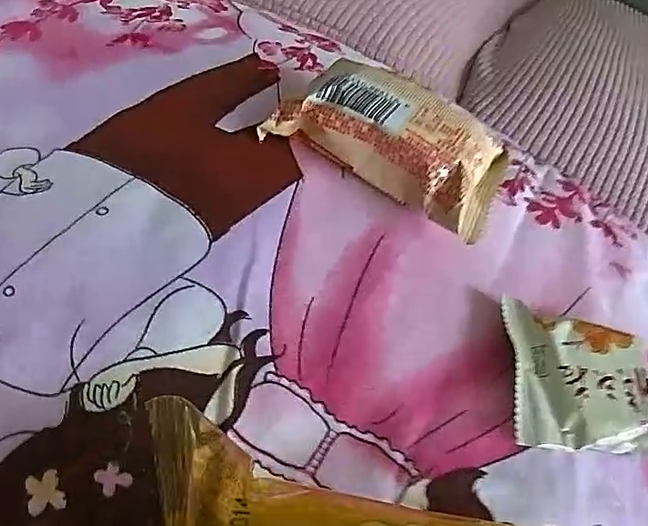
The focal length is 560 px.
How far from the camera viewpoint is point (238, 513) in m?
0.092

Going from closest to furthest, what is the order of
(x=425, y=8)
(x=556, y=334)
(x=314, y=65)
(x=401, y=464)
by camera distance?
(x=401, y=464)
(x=556, y=334)
(x=314, y=65)
(x=425, y=8)

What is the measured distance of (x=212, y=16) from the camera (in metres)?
0.301

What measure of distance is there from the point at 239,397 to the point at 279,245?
60 millimetres

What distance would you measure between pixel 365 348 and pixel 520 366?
0.059m

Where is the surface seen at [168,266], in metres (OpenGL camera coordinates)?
(-0.052, 0.000, -0.185)

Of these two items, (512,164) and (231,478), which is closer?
(231,478)

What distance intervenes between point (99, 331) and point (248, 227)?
0.066 meters

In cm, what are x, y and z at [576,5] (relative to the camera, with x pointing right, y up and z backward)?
(30.3, 35.6, -61.9)

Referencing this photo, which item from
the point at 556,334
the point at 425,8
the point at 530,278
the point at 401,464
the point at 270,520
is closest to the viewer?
the point at 270,520

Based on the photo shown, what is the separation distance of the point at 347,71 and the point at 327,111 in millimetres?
26

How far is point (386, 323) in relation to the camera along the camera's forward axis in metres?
0.201

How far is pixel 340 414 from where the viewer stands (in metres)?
0.176

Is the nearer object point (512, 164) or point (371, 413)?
point (371, 413)

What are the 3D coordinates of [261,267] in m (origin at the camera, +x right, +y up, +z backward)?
(-0.022, -0.001, -0.196)

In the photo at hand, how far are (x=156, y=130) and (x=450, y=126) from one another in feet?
0.388

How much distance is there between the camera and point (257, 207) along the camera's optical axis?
0.692ft

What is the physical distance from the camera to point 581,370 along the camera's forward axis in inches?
7.86

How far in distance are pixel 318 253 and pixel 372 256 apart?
0.87 inches

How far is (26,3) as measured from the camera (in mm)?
273

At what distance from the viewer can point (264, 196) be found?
215mm

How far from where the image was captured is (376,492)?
164mm

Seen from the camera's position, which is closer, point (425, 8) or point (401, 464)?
point (401, 464)
